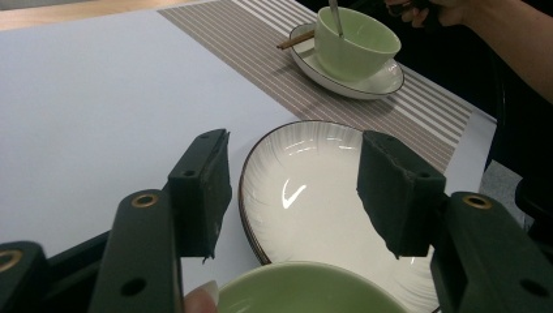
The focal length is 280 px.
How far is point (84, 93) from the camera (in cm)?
27.6
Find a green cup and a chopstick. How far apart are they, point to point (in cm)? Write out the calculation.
Green cup: at (352, 55), depth ≈ 35.9 cm
Chopstick: at (305, 35), depth ≈ 41.4 cm
Gap in the image plane ≈ 7.2 cm
Depth gap = 41.4 − 35.9 = 5.5 cm
Distance = √(gap in the image plane² + depth gap²) = √(7.2² + 5.5²) = 9.1 cm
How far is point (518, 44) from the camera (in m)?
0.383
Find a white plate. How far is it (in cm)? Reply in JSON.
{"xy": [382, 84], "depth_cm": 41.1}
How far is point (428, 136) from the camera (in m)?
0.389
